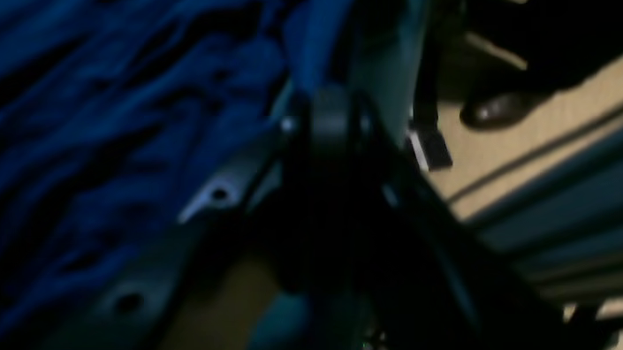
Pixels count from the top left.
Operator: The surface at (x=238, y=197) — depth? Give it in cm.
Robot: 8.7
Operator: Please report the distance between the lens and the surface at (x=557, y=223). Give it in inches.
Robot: 9.7
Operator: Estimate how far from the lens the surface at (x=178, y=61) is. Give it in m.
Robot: 0.328
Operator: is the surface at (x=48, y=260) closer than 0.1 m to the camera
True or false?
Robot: false
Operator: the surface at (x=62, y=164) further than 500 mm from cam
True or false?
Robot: false
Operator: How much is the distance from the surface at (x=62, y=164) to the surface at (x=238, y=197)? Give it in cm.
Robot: 25.3
